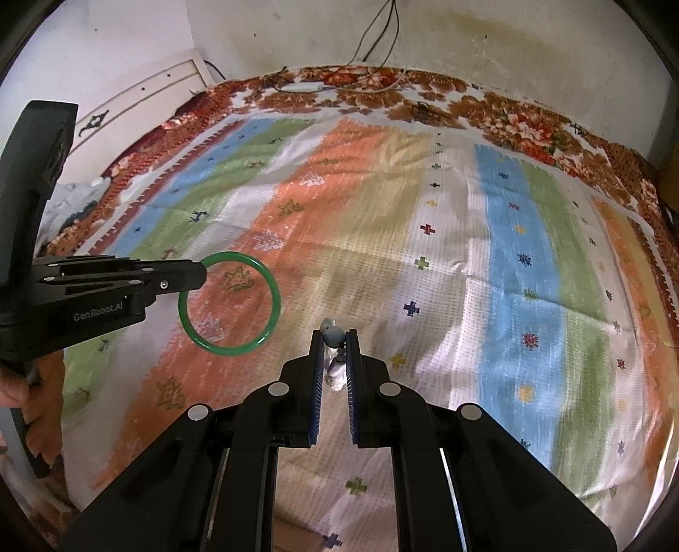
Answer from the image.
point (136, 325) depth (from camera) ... 247 mm
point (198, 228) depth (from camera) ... 346 mm
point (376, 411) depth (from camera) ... 73 mm
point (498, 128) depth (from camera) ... 530 mm
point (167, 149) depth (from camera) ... 567 mm
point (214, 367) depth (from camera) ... 225 mm
